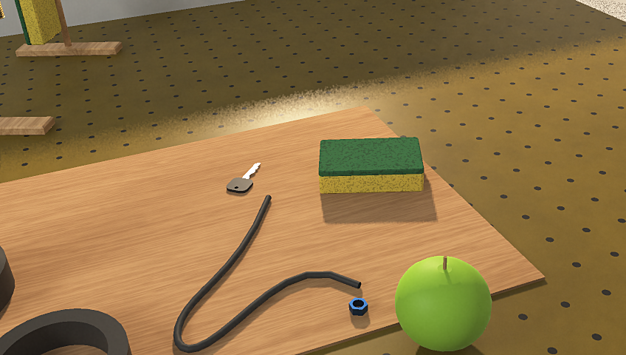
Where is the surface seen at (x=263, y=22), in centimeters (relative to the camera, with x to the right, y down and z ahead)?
(-8.2, -25.8, 114.5)

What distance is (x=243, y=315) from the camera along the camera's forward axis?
0.531 m

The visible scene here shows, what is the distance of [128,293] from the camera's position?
1.864 feet

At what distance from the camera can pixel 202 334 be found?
1.713 ft

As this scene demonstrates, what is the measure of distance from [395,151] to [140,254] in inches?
10.47

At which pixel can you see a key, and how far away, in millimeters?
(243, 182), 702 millimeters

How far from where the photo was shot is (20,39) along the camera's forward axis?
1139mm

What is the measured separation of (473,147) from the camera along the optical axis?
0.749m

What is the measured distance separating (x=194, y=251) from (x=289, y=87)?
1.181 feet

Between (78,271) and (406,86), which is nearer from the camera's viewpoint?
(78,271)

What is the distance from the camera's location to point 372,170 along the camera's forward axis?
2.174ft

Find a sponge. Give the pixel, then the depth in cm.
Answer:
(370, 166), 66.9 cm

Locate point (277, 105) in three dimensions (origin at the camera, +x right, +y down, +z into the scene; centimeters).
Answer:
(-4.5, -9.1, 86.8)

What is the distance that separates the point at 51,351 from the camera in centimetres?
51.6

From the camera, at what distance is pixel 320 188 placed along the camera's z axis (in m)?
0.676

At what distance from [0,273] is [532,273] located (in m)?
0.430

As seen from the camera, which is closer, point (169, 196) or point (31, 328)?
point (31, 328)

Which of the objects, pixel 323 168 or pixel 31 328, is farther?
pixel 323 168

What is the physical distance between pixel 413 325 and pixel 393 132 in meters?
0.349
